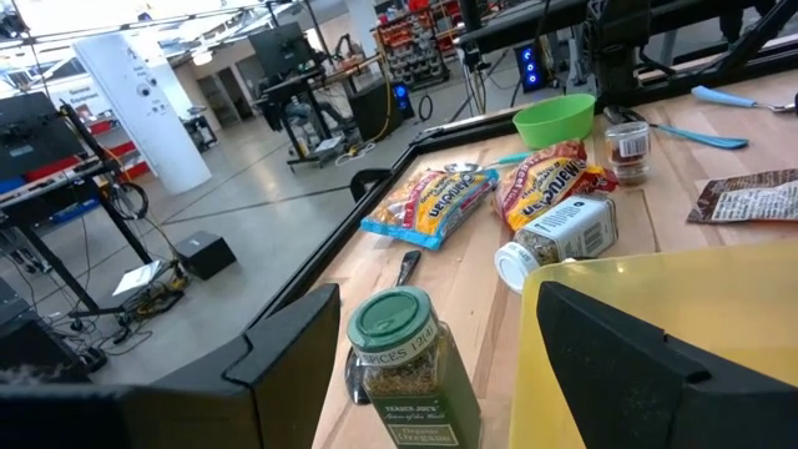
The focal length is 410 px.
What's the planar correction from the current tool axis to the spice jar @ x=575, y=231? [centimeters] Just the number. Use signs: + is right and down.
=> (12.8, 5.8)
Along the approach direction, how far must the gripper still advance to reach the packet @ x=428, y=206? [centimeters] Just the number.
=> 34.9
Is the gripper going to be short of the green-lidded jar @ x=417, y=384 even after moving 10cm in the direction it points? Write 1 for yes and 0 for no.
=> 0
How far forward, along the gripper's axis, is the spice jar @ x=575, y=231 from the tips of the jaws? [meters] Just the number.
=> 0.209
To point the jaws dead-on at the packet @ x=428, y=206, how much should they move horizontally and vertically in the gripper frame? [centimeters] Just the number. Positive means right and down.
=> (1.8, 7.9)
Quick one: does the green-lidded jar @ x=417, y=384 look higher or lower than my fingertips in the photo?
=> lower
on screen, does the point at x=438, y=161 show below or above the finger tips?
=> above
